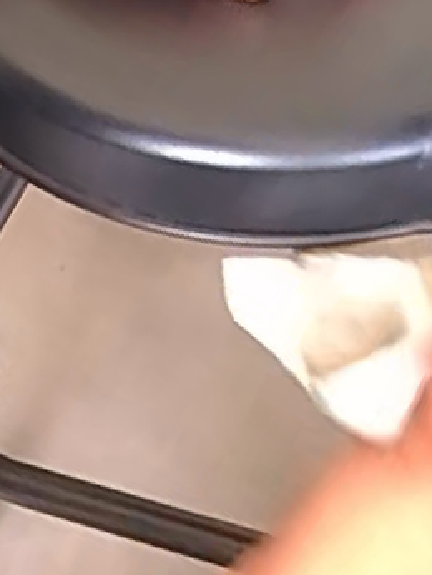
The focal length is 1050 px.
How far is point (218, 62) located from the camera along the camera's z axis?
34.1 centimetres

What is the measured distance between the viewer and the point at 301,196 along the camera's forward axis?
1.063 ft

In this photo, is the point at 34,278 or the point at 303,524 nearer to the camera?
the point at 303,524

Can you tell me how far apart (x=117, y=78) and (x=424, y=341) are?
0.129m

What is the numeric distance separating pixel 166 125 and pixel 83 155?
0.030 meters

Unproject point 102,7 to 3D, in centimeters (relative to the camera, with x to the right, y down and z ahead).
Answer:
(-4.0, -9.7, 35.5)

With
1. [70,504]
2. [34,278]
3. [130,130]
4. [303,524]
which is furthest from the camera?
[34,278]

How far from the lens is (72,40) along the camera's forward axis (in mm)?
343

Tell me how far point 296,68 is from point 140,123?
0.058 metres

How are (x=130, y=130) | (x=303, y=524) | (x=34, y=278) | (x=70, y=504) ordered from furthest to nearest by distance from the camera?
(x=34, y=278)
(x=70, y=504)
(x=130, y=130)
(x=303, y=524)

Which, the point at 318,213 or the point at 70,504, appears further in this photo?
the point at 70,504

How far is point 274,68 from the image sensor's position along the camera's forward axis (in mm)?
343

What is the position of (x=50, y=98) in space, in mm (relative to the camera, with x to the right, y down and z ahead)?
(-53, -61, 332)

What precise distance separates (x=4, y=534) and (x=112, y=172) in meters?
0.443

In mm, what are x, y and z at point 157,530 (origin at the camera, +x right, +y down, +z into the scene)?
(-27, 113, 509)

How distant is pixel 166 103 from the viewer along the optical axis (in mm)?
328

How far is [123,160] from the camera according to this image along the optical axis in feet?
1.078

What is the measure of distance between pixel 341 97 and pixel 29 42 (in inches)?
4.13

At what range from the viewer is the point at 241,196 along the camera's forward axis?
1.063 feet

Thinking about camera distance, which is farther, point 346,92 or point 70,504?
point 70,504

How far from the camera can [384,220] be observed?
0.333 metres

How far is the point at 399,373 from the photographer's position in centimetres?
28.9
